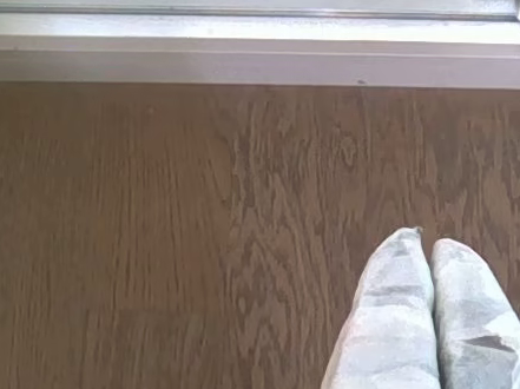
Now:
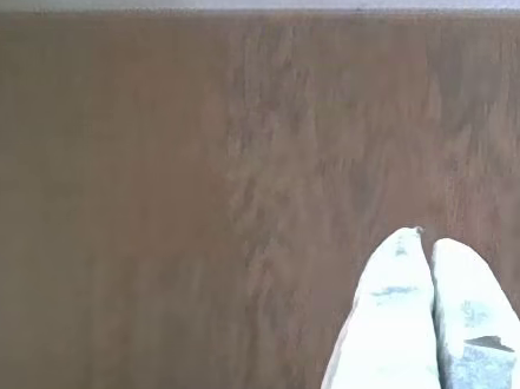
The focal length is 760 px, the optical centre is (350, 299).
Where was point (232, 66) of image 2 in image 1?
[238, 133]
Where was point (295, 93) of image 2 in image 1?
[297, 158]
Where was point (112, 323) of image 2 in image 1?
[104, 377]
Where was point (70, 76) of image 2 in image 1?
[81, 138]
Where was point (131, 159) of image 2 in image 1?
[134, 217]
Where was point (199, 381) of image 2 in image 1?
out of view
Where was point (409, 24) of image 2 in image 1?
[407, 98]
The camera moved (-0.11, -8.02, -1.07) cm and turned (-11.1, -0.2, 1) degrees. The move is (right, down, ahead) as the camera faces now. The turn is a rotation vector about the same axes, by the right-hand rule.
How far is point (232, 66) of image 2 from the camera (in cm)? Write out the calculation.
Same point in image 1: (238, 133)
Lens distortion: small
Corrected for the turn = (238, 133) rotated by (11.1, 0.2, -1) degrees = (229, -28)
Parallax in y = -28 − 66 = -94 px
Pixels from centre = -28 − 299 = -327 px
Depth = (focal length × move down − pixels from centre × move ahead) ÷ parallax = (760 × (-8.02) − (-327) × (-1.07)) ÷ (-94) = (-6095.2 − 349.89) ÷ (-94) = -6445.09 ÷ (-94) = 68.6 cm
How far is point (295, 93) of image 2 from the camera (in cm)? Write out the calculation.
Same point in image 1: (297, 158)
Lens distortion: small
Corrected for the turn = (297, 158) rotated by (11.1, 0.2, -1) degrees = (293, -1)
Parallax in y = -1 − 93 = -94 px
Pixels from centre = -1 − 299 = -300 px
Depth = (focal length × move down − pixels from centre × move ahead) ÷ parallax = (760 × (-8.02) − (-300) × (-1.07)) ÷ (-94) = (-6095.2 − 321) ÷ (-94) = -6416.2 ÷ (-94) = 68.3 cm
